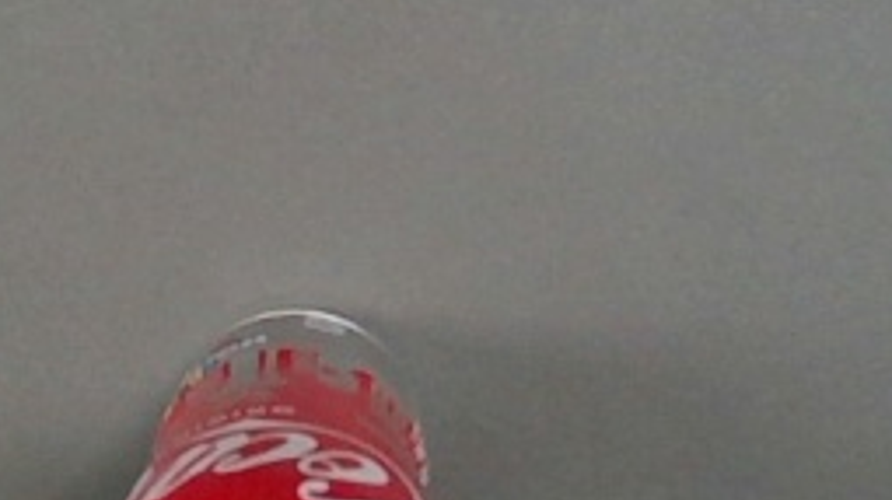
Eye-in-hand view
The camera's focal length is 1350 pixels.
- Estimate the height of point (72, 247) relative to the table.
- Its height is 0.0 cm.
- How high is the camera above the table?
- It's 28.1 cm up.
